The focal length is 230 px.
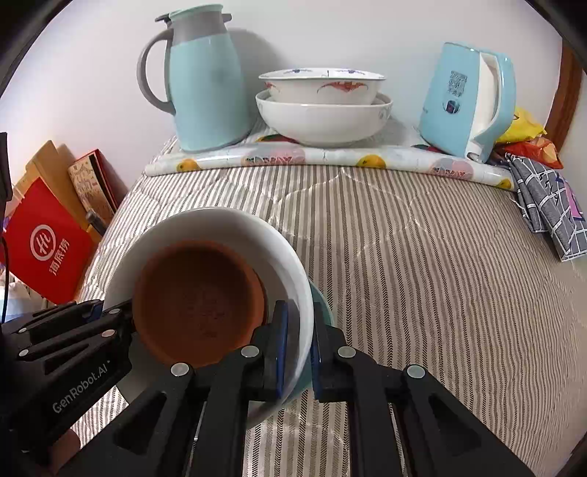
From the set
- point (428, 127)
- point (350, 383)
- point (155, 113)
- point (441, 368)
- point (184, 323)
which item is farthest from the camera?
point (155, 113)

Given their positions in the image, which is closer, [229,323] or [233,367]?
[233,367]

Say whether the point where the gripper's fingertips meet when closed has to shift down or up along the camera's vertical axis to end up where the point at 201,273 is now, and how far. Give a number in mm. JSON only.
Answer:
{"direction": "up", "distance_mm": 23}

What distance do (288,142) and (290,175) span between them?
6.3 centimetres

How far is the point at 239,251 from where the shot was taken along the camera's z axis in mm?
132

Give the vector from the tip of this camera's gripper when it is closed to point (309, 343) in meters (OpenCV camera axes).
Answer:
(0.003, 0.002, -0.043)

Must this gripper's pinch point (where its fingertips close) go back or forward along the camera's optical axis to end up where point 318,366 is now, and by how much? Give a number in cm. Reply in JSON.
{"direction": "back", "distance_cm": 5.6}

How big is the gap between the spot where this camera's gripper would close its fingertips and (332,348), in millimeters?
49

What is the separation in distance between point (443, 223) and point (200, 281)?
0.807ft

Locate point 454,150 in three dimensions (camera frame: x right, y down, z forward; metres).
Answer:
(0.249, -0.158, 0.269)

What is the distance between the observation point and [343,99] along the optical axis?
0.704 feet

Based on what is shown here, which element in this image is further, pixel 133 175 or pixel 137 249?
pixel 133 175

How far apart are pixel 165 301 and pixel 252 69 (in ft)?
1.33

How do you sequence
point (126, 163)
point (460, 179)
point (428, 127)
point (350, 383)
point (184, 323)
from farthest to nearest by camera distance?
point (126, 163) > point (428, 127) > point (460, 179) > point (184, 323) > point (350, 383)

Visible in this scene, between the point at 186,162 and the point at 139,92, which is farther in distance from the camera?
the point at 139,92

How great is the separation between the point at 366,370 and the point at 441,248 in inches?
7.33

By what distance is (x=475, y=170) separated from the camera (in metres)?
0.24

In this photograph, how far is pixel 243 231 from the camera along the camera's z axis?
0.409 feet

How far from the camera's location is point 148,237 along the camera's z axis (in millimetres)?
117

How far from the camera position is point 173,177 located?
28.3 centimetres

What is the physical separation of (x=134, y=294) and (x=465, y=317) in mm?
249

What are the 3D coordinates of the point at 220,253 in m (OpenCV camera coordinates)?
(-0.042, 0.002, 0.118)

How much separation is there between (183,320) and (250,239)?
0.197 ft

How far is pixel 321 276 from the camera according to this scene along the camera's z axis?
0.622 feet

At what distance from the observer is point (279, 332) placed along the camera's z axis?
8.9 centimetres

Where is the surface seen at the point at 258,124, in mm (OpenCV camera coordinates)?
(-71, -228, 360)

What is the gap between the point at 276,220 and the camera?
0.747 ft
